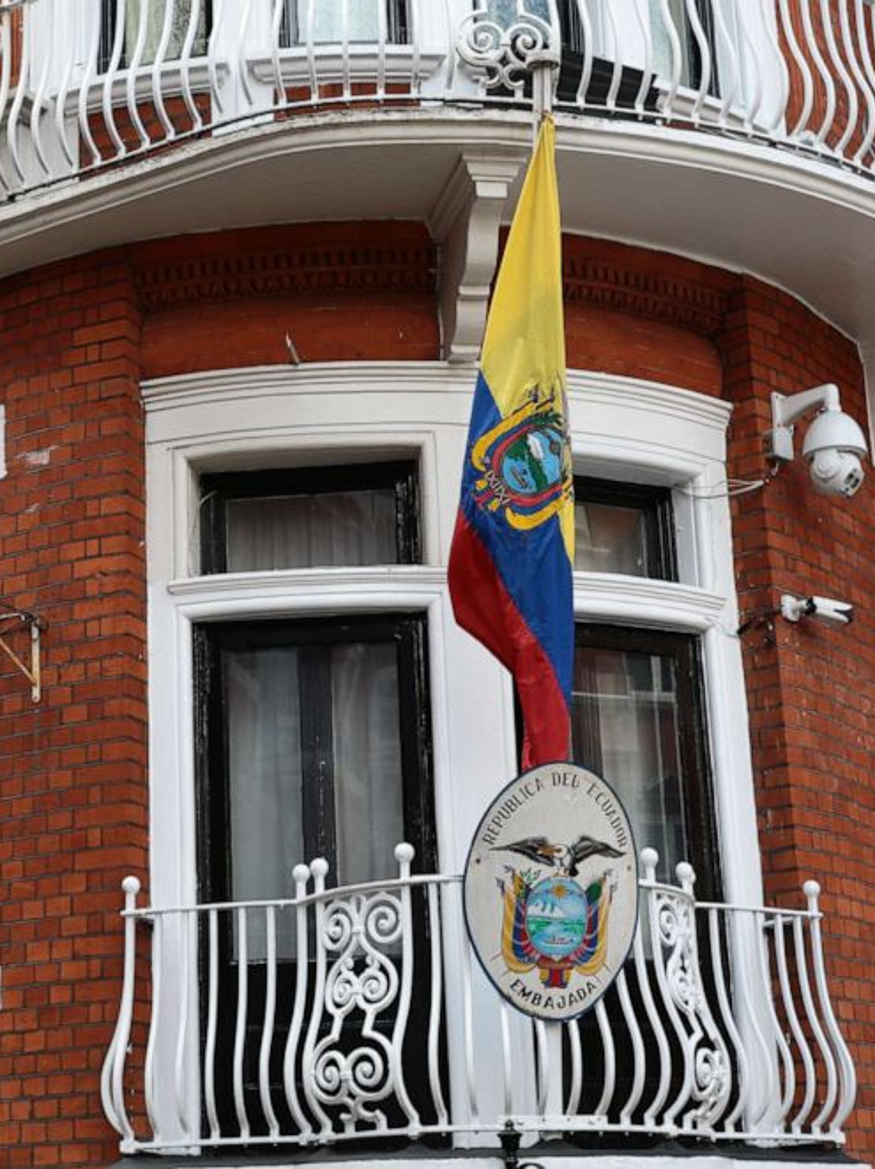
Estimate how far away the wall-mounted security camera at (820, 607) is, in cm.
864.8
